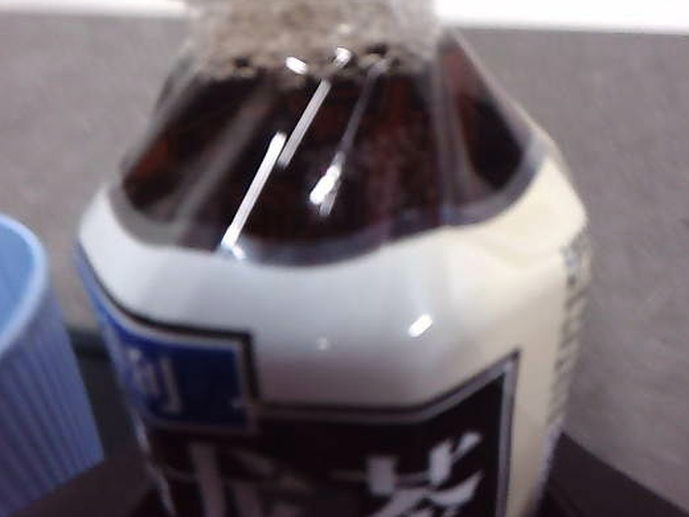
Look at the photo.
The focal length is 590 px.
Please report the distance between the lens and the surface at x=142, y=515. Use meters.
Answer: 0.076 meters
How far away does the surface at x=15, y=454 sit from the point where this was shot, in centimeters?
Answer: 15.1 centimeters
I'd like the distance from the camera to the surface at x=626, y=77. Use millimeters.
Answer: 480 millimeters
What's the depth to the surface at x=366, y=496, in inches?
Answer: 2.4 inches
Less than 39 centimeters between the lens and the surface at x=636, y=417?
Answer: yes
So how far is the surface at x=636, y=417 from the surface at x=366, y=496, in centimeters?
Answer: 22.3 centimeters
